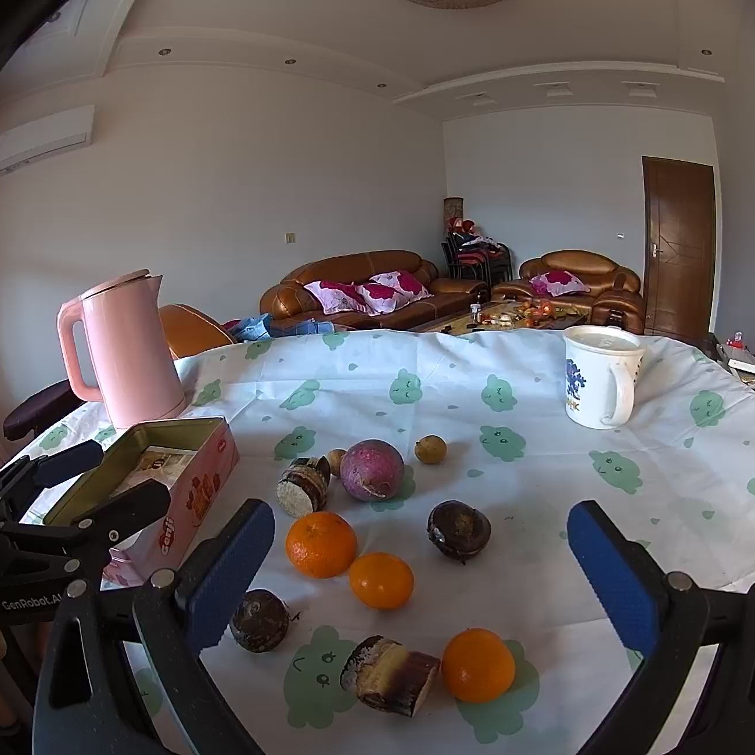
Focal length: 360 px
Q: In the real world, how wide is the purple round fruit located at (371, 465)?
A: Maybe 49 millimeters.
